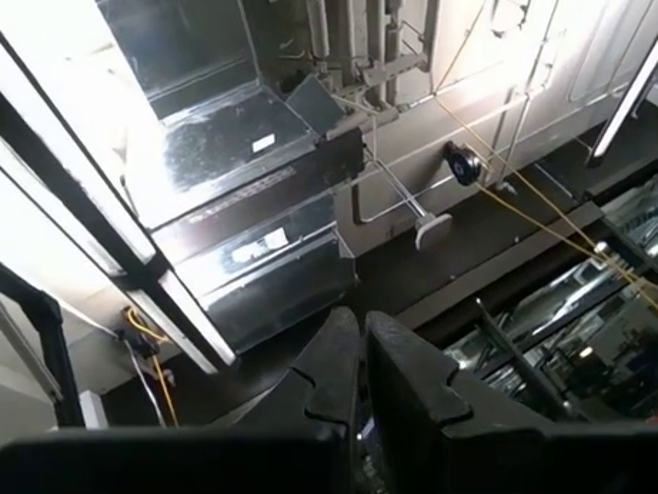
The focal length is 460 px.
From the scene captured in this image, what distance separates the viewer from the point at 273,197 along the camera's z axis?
8.331 feet

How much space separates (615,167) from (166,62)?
13.643ft

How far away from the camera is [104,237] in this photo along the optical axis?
157.6cm

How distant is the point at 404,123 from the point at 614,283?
2.324 metres

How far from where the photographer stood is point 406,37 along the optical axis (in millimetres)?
2542

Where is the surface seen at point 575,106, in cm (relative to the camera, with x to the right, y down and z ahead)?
(211.4, -120.5, 397.4)

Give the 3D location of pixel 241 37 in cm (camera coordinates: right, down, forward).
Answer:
(-32.6, -78.1, 172.4)

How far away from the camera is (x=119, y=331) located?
3.303 meters

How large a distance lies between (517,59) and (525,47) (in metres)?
0.085

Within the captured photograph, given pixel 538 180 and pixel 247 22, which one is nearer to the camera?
pixel 247 22

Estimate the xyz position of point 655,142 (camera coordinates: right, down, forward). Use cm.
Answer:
(306.5, -98.5, 434.9)

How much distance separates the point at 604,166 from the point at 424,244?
8.538 ft

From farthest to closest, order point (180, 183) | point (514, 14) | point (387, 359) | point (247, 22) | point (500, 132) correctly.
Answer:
point (500, 132) → point (514, 14) → point (180, 183) → point (247, 22) → point (387, 359)

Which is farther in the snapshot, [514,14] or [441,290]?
[441,290]

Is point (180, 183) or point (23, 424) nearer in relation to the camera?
point (180, 183)

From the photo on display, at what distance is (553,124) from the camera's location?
403.6 centimetres

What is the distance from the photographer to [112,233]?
1.580m

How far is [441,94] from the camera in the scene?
10.199ft

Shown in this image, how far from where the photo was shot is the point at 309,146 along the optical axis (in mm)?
2331

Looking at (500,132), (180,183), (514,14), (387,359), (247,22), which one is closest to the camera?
(387,359)

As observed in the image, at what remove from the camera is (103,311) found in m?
3.177

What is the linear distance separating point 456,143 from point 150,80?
254.5 centimetres

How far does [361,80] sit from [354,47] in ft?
0.691
